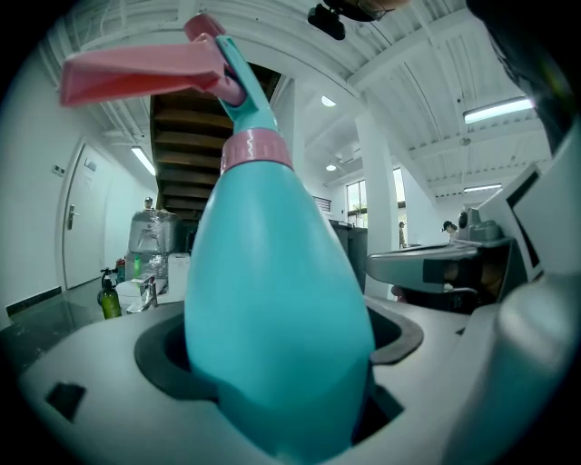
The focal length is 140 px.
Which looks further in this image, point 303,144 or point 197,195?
point 197,195

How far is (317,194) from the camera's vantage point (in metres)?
7.119

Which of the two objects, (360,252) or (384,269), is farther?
(360,252)

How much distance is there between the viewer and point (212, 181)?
1.754 m

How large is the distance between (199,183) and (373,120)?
232.3 centimetres

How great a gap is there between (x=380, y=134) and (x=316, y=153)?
5556 millimetres

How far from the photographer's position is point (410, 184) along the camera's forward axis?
4437 millimetres

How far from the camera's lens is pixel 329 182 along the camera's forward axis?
23.917ft

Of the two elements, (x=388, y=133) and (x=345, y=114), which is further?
(x=345, y=114)

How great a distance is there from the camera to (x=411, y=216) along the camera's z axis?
4.486 m

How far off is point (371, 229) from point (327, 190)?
269.09 inches

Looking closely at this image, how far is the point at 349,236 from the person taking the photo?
152.6cm

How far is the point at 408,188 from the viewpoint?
452.3cm

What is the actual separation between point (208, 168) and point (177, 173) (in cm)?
45.9

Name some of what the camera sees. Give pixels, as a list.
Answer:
- teal spray bottle (273, 300)

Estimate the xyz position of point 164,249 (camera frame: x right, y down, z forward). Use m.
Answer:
(-1.220, 0.175, 1.044)

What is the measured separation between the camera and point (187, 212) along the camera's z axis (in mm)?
2028

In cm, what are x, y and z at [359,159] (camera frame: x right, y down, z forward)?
(329.1, -348.1, 577.5)
